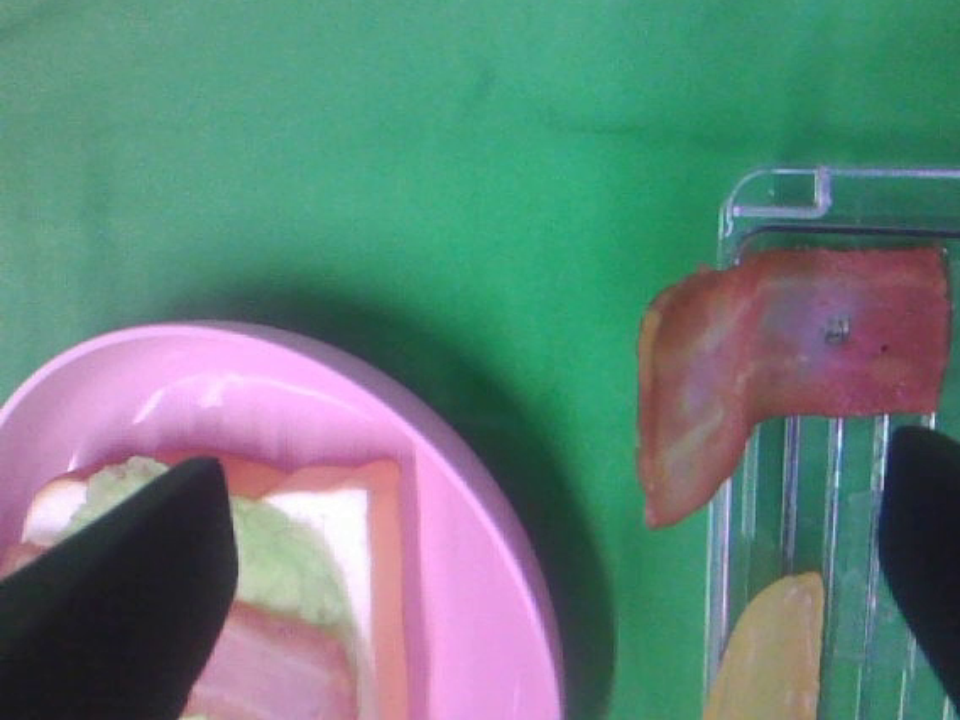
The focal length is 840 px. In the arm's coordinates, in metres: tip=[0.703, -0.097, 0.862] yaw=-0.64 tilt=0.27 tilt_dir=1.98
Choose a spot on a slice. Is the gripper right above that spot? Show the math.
Slice: pixel (795, 332)
Where the gripper would land: (635, 294)
Error right in the picture ≈ 0.042 m
Error up in the picture ≈ -0.003 m
Picture right, in the arm's axes = (cos(yaw), sin(yaw)) = (cos(-0.64), sin(-0.64)) = (0.802, -0.597)
Picture up, in the arm's axes = (-sin(yaw), cos(yaw)) = (0.597, 0.802)
Move = error right * picture right + error up * picture up = 0.042 * (0.802, -0.597) + (-0.003) * (0.597, 0.802) = (0.032, -0.027) m
Target = tip + move = (0.703, -0.097) + (0.032, -0.027) = (0.735, -0.124) m
Distance to move = sqrt(0.032^2 + (-0.027)^2) = 0.042 m
Lined up (within 0.02 m)? 0.042 >= 0.02, so no
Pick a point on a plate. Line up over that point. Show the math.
Plate: pixel (267, 394)
Where the gripper would land: (635, 294)
Error right in the picture ≈ -0.117 m
Error up in the picture ≈ -0.039 m
Picture right, in the arm's axes = (cos(yaw), sin(yaw)) = (cos(-0.64), sin(-0.64)) = (0.802, -0.597)
Picture up, in the arm's axes = (-sin(yaw), cos(yaw)) = (0.597, 0.802)
Move = error right * picture right + error up * picture up = -0.117 * (0.802, -0.597) + (-0.039) * (0.597, 0.802) = (-0.117, 0.039) m
Target = tip + move = (0.703, -0.097) + (-0.117, 0.039) = (0.586, -0.058) m
Distance to move = sqrt((-0.117)^2 + 0.039^2) = 0.123 m
Lined up to begin with (within 0.02 m)? 0.123 >= 0.02, so no
